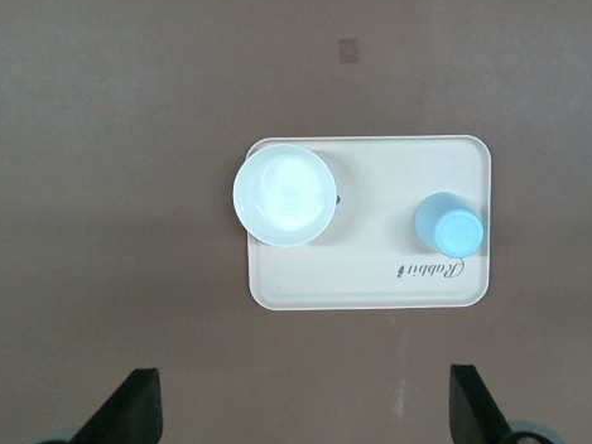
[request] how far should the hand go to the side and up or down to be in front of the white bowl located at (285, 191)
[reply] Left by 55 mm, up by 24 mm
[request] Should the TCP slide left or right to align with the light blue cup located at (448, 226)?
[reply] Right
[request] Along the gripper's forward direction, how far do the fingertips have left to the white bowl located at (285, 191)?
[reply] 439 mm
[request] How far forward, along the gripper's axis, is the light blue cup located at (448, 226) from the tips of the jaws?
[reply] 357 mm
